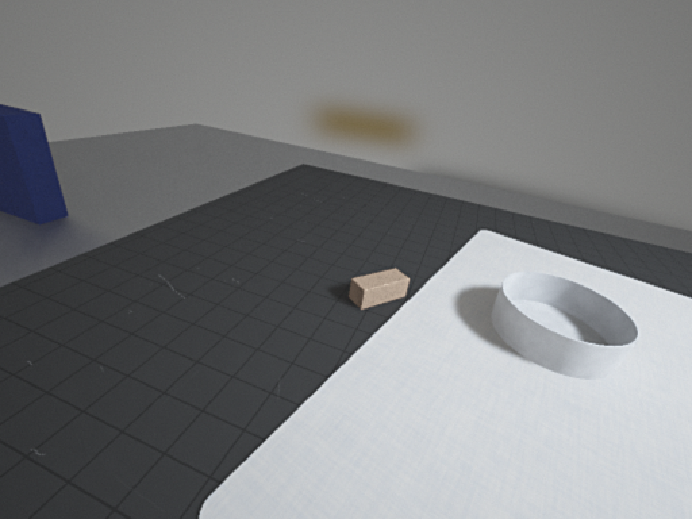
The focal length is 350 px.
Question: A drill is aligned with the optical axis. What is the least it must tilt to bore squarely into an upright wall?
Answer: 29 degrees

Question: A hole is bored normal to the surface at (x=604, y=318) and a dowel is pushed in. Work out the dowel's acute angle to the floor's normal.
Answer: 88 degrees

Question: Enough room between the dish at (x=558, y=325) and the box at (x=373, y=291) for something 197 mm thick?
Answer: no

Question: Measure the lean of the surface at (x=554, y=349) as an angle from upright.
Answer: 2 degrees

